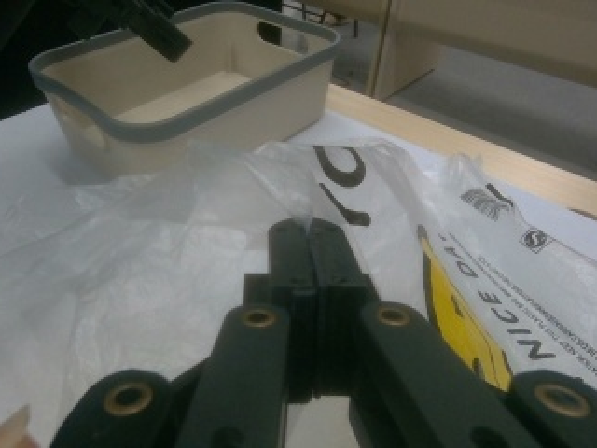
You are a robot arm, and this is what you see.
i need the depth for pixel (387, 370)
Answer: Roughly 0.060 meters.
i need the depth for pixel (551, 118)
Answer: Roughly 2.012 meters.
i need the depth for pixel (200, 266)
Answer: Roughly 0.302 meters.
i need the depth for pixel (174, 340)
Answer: Roughly 0.259 meters.
